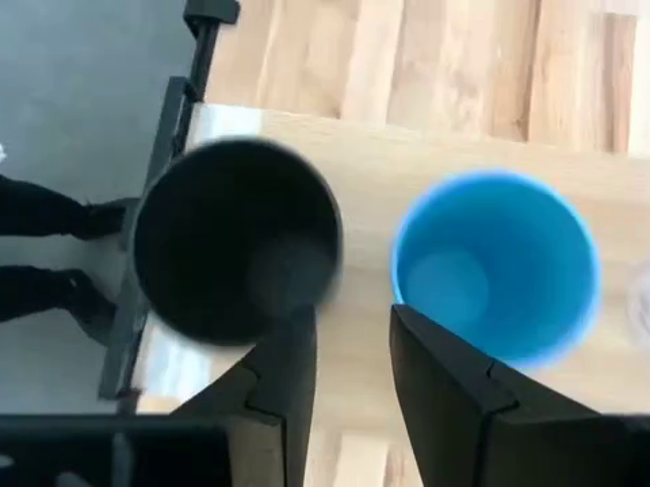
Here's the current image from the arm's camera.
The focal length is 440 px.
Please report the distance between the fingertips and the blue cup located at (x=497, y=264). Use m. Roughly is fine.
=> 0.17 m.
